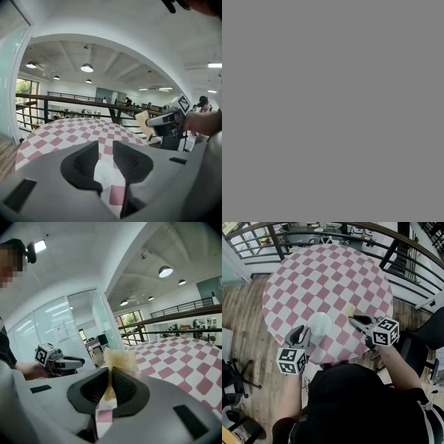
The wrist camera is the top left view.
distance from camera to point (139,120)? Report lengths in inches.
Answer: Roughly 9.3 inches.
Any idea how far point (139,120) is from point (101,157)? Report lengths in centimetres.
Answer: Approximately 29.7 centimetres.
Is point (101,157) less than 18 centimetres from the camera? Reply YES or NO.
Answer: NO.
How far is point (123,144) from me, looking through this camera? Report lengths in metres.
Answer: About 0.092 metres from the camera.
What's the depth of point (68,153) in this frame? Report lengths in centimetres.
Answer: 5.8 centimetres from the camera.
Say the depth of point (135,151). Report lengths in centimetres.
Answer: Close to 6.7 centimetres.
